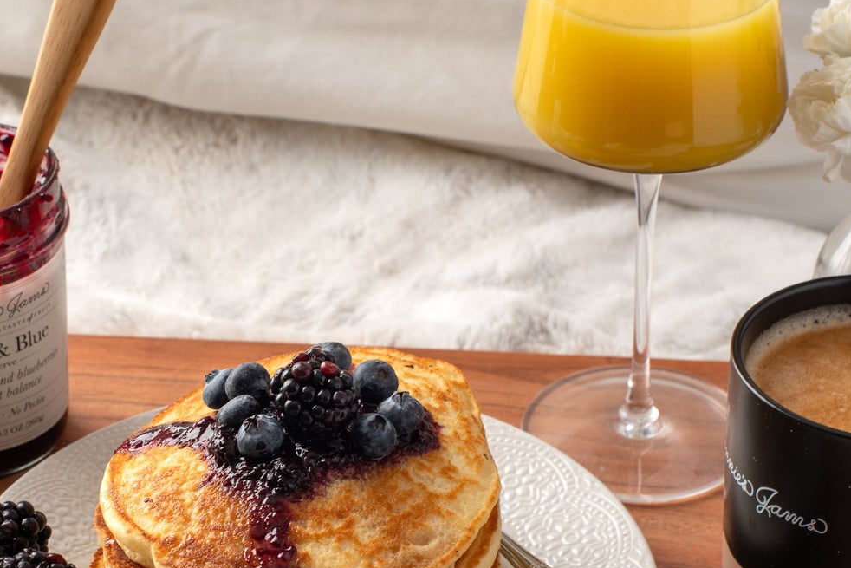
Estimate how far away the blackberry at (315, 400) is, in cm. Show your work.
Edges: (290, 361), (341, 435)
Actual span ≈ 2.5 cm
Span in the image = √((341 − 290)² + (435 − 361)²) = 90 px
Focal length ≈ 3550 px
Distance = focal length × actual span ÷ span in the image = 3550 × 2.5 ÷ 90 = 98.6 cm
